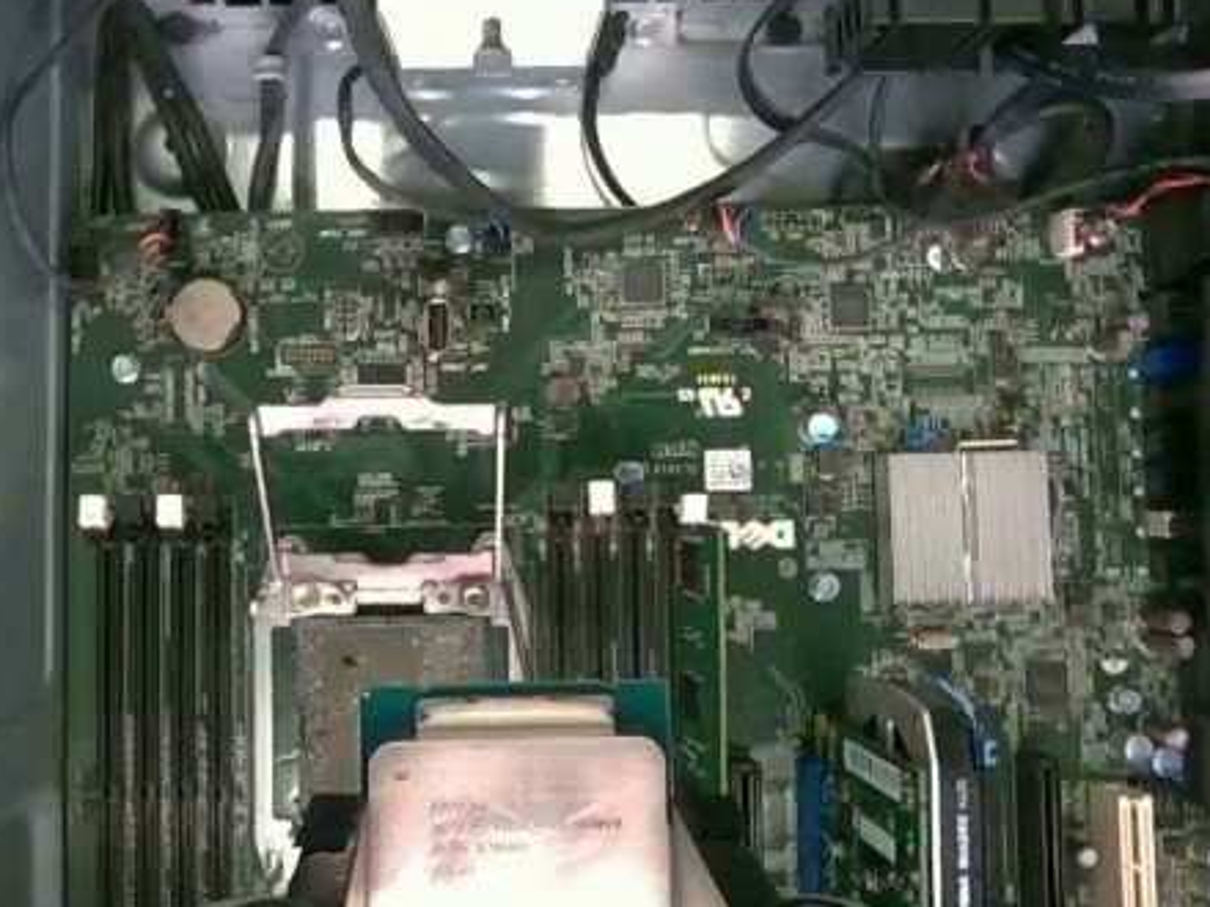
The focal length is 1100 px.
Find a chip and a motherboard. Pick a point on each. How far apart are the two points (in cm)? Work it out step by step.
Chip: pixel (642, 276), depth: about 30.8 cm
Motherboard: pixel (801, 474), depth: about 30.4 cm
Difference across the image: about 7.1 cm
Depth difference = 30.8 - 30.4 = 0.4 cm
Total distance = sqrt(difference across the image^2 + depth difference^2) = sqrt(7.1^2 + 0.4^2) = 7.1 cm
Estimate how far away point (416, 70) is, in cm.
23.0
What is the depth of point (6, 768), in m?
0.27
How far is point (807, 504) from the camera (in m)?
0.30
